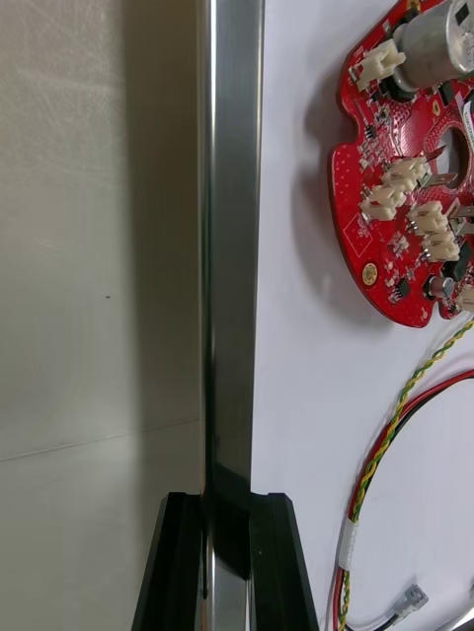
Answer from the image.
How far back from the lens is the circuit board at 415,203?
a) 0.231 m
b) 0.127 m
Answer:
b) 0.127 m
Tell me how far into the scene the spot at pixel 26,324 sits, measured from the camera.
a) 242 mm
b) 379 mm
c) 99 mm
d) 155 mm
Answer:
c) 99 mm
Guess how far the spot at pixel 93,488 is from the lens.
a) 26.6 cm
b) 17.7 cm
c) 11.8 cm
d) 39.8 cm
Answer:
c) 11.8 cm
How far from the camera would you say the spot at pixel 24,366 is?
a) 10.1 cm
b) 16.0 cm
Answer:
a) 10.1 cm
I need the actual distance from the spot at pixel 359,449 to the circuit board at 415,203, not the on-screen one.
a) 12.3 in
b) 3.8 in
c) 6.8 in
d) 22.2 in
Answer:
b) 3.8 in
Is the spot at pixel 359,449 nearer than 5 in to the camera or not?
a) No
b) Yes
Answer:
a) No
